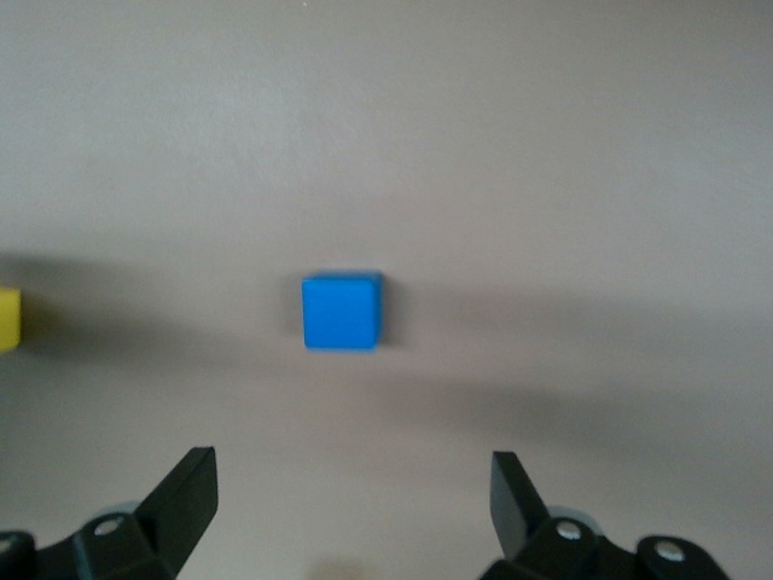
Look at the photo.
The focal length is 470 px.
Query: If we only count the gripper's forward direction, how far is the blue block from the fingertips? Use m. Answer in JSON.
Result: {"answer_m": 0.162}
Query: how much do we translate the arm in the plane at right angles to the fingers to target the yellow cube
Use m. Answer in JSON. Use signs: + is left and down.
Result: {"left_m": 0.300, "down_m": -0.031}
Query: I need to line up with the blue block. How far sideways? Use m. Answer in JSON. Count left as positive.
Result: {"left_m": 0.020}
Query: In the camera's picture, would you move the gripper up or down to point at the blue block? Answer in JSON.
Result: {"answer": "up"}
